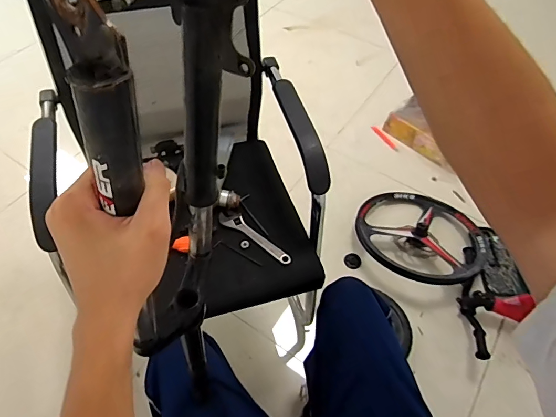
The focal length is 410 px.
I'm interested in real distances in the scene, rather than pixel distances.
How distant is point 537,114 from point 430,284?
3.708 ft

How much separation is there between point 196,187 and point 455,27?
25.6cm

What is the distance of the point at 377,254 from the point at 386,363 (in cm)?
66.9

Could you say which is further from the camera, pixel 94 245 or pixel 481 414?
pixel 481 414

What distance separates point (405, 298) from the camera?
134.7 cm

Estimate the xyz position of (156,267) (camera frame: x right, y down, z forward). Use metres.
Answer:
(-0.082, 0.040, 0.271)

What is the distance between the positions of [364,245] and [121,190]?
115.8cm

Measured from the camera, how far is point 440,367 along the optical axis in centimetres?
123.2

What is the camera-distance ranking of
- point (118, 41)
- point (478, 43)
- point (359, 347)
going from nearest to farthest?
point (118, 41), point (478, 43), point (359, 347)

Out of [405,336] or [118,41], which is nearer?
[118,41]

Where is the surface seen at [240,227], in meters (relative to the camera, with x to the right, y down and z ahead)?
(-0.083, 0.042, 0.895)

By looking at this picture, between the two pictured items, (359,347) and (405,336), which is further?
(405,336)

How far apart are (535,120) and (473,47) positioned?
0.200 feet

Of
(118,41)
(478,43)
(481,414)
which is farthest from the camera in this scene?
(481,414)

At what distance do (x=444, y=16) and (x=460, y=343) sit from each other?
119.7cm

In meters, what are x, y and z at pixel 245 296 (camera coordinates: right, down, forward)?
(-0.064, 0.174, 0.803)

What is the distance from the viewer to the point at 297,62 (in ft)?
6.245

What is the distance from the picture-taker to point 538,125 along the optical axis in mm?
265

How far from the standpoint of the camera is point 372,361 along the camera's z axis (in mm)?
682

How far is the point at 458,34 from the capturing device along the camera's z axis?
0.821 feet

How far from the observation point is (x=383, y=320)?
0.754 meters

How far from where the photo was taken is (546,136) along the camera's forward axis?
26.7cm

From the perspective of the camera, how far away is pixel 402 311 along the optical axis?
1.275 metres
